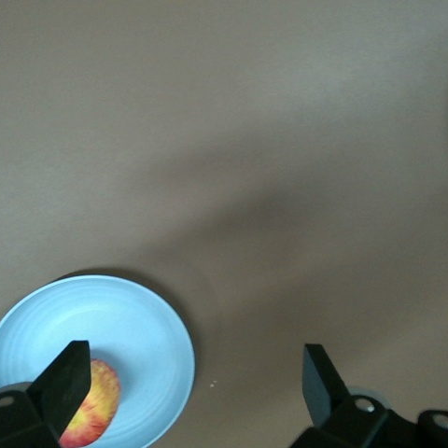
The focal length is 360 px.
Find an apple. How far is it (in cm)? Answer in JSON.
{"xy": [96, 413], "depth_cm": 31.9}
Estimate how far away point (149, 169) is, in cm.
36.7
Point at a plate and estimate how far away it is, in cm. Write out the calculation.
Pixel: (131, 329)
Edge pixels: (5, 316), (188, 398)
Span in pixels = sqrt((188 - 5)^2 + (398 - 316)^2) = 201 px
Actual span ≈ 19.6 cm
Depth = focal length * actual span / span in pixels = 360 * 19.6 / 201 = 35.1 cm
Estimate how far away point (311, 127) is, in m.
0.40
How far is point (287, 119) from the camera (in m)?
0.39
